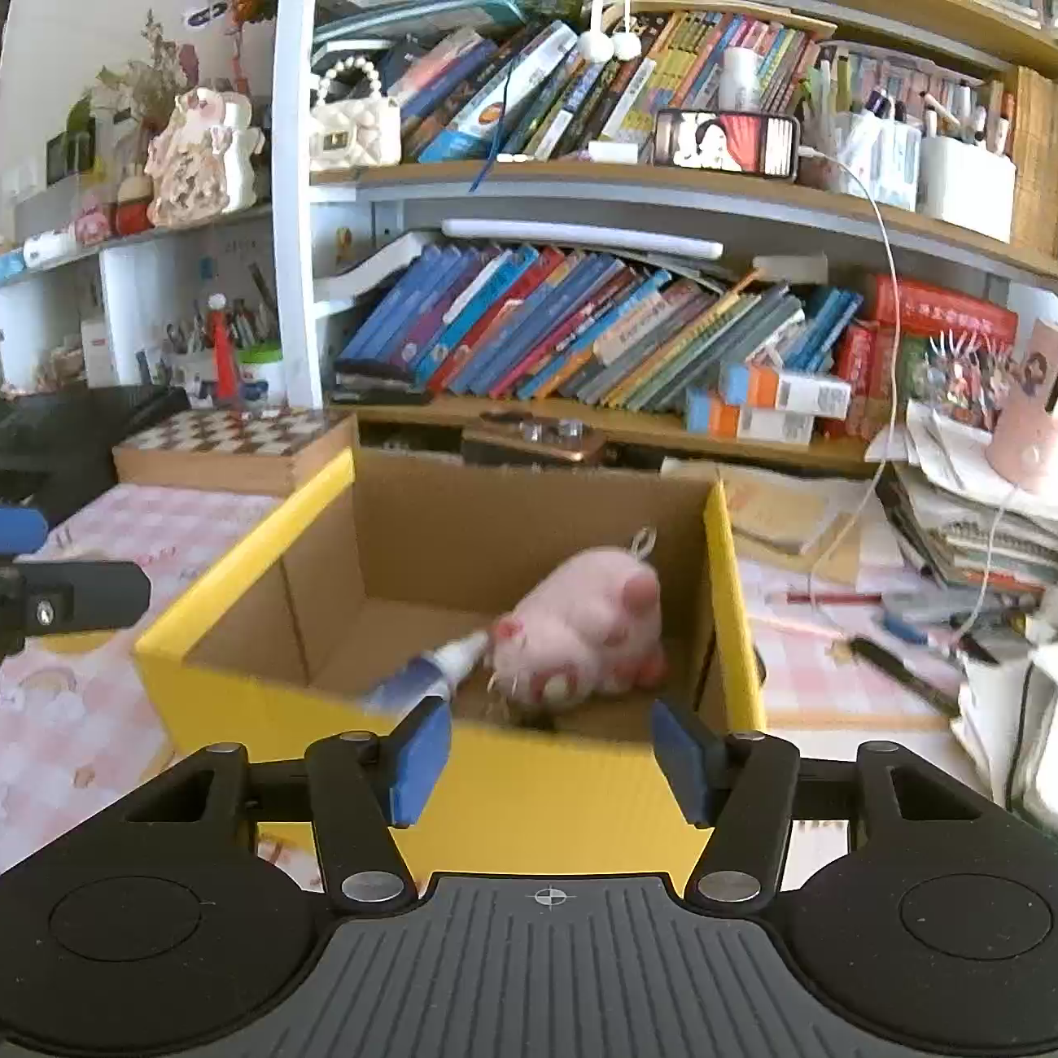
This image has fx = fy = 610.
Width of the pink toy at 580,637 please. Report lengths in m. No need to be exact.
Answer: Around 0.10 m
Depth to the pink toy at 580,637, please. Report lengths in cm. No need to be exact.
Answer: Around 33 cm
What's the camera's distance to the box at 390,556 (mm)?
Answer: Around 411 mm
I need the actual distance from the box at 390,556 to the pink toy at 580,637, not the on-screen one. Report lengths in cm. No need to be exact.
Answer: Around 16 cm
